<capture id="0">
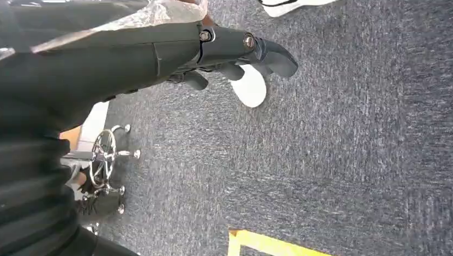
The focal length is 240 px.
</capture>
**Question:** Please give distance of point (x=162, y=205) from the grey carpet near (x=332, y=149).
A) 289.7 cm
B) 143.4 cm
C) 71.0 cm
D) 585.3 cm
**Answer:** C

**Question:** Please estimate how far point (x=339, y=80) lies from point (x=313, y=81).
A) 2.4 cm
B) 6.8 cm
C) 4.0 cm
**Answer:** B

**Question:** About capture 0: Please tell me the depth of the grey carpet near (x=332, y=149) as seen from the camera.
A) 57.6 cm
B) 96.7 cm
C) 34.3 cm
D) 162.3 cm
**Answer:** A

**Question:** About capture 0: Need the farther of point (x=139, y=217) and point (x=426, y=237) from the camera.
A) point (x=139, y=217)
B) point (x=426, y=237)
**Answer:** A

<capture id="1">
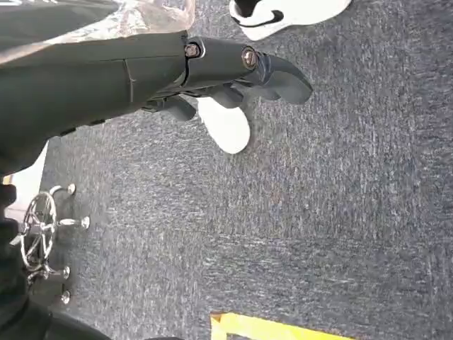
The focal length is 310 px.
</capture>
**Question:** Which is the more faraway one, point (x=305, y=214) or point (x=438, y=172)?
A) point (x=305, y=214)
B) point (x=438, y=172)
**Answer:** A

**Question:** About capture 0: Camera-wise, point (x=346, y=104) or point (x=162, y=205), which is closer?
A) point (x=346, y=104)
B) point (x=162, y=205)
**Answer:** A

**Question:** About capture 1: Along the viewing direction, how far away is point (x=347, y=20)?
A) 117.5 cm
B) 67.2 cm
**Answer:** B

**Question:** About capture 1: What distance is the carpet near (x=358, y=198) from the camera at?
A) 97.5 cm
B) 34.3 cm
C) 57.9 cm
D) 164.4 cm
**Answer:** C

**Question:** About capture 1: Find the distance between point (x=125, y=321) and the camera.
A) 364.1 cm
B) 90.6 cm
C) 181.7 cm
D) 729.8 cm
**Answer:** B

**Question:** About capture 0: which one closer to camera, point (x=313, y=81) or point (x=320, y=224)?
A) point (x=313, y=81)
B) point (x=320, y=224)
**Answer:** B

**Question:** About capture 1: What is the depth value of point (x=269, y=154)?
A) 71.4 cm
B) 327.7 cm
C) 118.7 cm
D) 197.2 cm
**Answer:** A

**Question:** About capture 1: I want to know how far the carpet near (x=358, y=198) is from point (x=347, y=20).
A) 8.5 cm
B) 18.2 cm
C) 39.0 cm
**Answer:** C

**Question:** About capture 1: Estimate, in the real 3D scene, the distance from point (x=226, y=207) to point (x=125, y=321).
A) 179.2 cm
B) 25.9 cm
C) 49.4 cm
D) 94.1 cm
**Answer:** C

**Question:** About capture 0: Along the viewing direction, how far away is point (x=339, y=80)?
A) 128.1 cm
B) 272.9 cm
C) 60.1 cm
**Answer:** C

